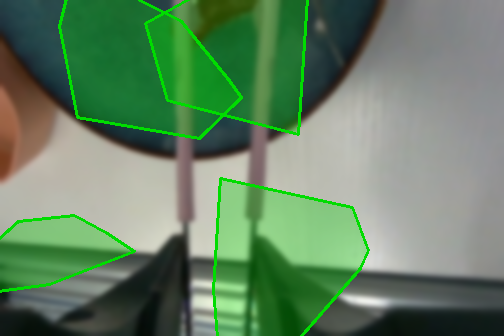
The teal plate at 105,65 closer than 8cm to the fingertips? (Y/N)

N

